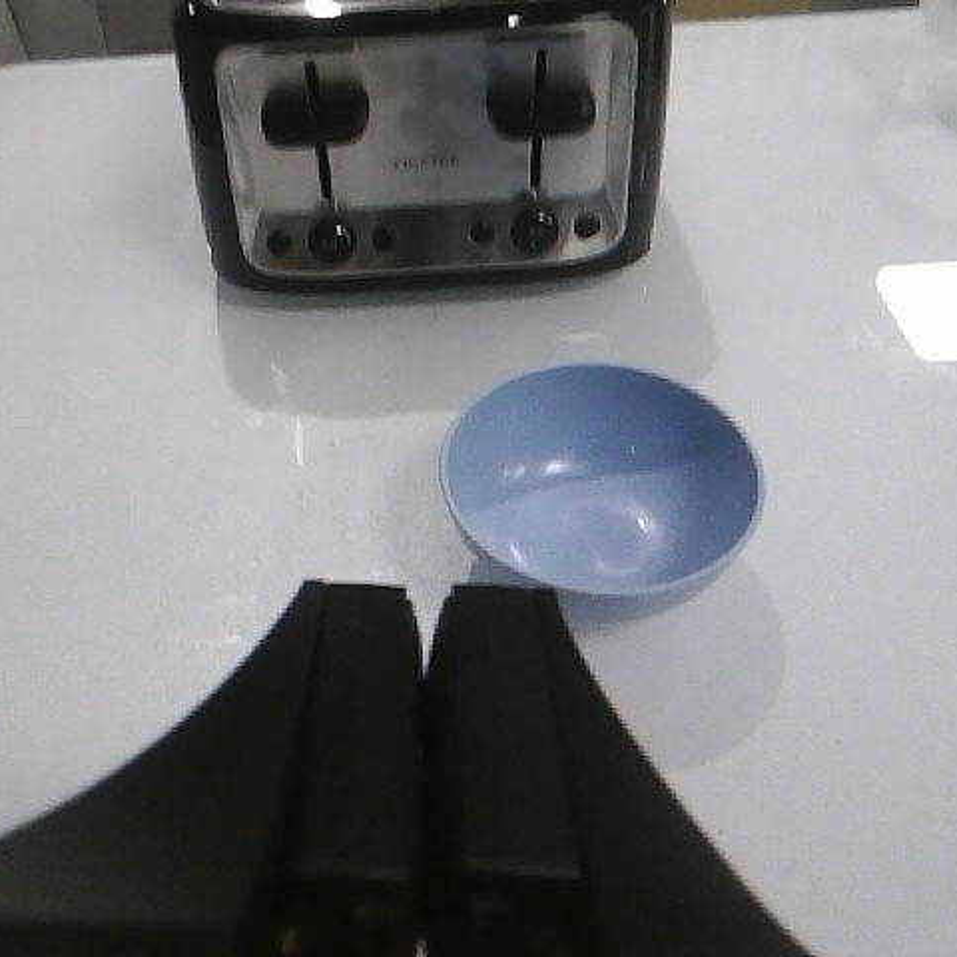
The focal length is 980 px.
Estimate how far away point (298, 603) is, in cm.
10.9
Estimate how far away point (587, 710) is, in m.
0.091
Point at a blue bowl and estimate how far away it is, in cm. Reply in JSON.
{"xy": [599, 479], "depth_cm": 47.7}
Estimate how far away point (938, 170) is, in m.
0.664
